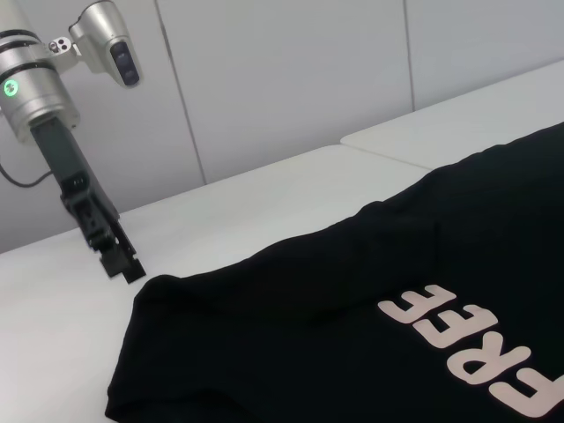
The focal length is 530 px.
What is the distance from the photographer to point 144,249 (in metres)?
0.624

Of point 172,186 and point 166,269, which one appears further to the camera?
point 172,186

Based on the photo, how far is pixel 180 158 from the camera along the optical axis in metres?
0.843

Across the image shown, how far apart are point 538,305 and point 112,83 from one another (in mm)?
635

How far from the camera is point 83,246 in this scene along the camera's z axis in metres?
0.675

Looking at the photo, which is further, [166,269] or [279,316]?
[166,269]

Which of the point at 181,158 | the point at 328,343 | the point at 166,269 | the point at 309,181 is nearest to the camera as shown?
the point at 328,343

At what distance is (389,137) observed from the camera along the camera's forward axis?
0.839 m

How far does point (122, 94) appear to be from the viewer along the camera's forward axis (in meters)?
0.785

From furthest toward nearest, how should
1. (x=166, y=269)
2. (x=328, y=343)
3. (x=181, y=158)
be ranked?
1. (x=181, y=158)
2. (x=166, y=269)
3. (x=328, y=343)

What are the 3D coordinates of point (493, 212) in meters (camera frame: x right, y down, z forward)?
(0.201, 0.000, 0.524)

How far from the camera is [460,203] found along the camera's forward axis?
556 millimetres

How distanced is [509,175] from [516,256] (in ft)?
0.591

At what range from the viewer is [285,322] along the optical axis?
1.372 ft

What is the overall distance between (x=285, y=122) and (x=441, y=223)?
43.1cm

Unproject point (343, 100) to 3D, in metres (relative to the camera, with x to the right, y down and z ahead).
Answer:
(0.096, -0.194, 0.917)

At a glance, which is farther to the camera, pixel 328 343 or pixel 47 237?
pixel 47 237

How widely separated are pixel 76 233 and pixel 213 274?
0.323 metres

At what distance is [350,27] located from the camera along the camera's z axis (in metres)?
0.882

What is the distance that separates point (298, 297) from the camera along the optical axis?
17.49 inches

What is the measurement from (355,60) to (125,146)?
15.88 inches

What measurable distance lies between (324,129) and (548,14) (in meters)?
0.503

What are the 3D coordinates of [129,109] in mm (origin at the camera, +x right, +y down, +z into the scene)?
(-233, -153, 795)
